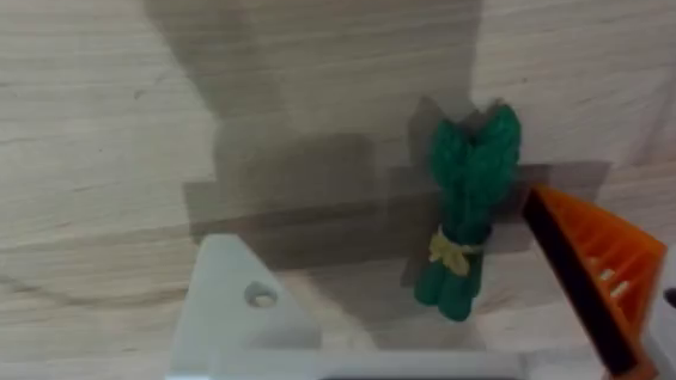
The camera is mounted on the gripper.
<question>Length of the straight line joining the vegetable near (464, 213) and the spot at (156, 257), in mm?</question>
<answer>123 millimeters</answer>
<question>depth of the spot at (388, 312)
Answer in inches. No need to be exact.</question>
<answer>9 inches</answer>
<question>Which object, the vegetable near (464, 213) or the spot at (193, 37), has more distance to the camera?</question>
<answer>the vegetable near (464, 213)</answer>
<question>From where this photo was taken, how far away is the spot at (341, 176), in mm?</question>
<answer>166 millimeters</answer>
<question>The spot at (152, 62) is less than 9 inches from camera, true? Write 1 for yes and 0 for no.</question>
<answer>1</answer>
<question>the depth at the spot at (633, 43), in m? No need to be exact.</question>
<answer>0.16 meters</answer>
